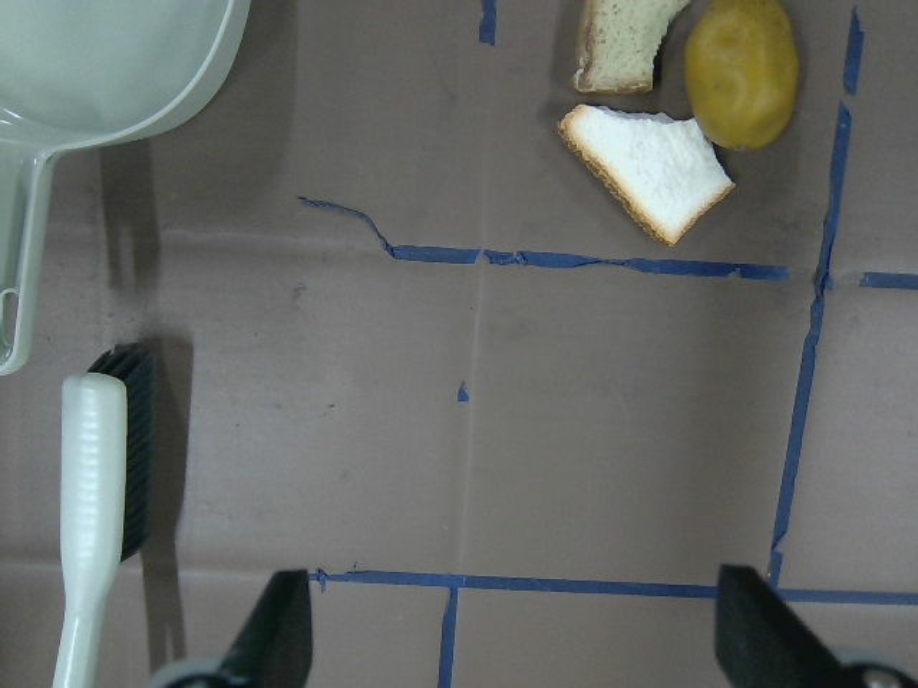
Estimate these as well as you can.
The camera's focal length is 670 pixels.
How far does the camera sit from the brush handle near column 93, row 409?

40.6 centimetres

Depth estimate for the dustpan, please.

42.5 centimetres

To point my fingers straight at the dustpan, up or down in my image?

Up

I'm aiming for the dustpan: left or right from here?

Left

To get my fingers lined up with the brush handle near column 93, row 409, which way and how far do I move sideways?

23.7 centimetres to the left

